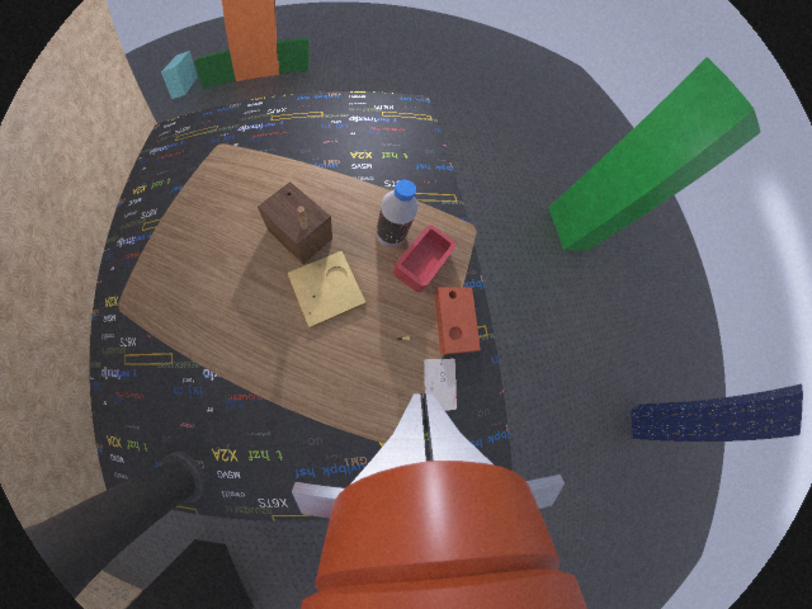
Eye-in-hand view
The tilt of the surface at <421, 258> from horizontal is 0°.
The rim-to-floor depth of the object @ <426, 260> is 0.026 m.
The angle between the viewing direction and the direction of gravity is 19°.
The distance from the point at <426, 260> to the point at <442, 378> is 0.204 m.
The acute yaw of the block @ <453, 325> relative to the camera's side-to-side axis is 85°.
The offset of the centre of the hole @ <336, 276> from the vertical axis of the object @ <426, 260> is 0.153 m.
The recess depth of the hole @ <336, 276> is 0.004 m.
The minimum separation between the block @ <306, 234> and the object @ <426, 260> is 0.121 m.
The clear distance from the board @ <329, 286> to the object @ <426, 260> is 0.066 m.
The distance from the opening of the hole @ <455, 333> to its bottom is 0.009 m.
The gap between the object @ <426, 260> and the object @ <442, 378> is 0.114 m.
